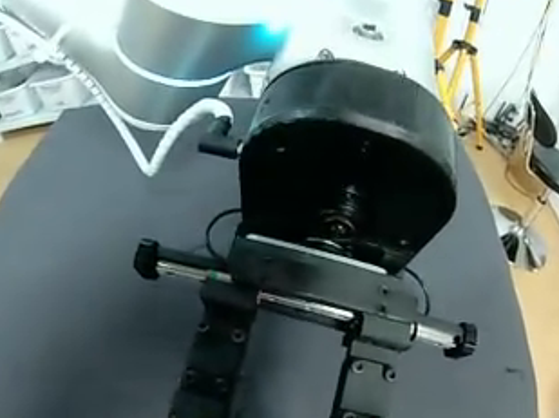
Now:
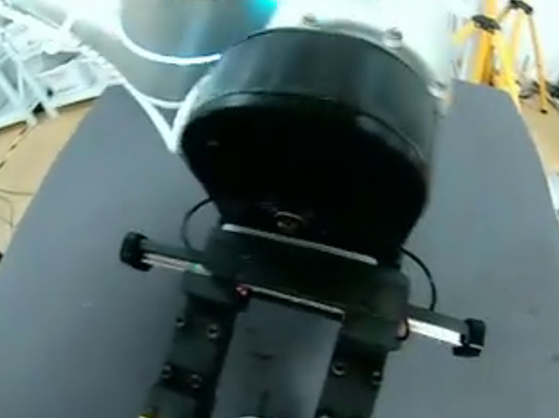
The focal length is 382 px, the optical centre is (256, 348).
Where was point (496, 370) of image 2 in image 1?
[457, 383]
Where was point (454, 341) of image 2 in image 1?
[449, 342]
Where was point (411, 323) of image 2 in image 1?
[417, 325]
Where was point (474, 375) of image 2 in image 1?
[443, 386]
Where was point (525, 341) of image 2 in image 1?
[480, 355]
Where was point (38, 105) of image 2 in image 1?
out of view
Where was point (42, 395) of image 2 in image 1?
out of view
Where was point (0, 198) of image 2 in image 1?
out of view
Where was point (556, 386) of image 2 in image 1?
[511, 394]
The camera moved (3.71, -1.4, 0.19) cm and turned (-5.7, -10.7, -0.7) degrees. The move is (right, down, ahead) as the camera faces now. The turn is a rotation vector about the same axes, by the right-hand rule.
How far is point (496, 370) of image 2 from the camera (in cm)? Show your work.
Same point in image 1: (457, 383)
Lens distortion: too large to triangulate
Depth ≈ 27.8 cm
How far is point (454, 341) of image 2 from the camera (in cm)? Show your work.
Same point in image 1: (449, 342)
Lens distortion: too large to triangulate
Depth ≈ 12.8 cm
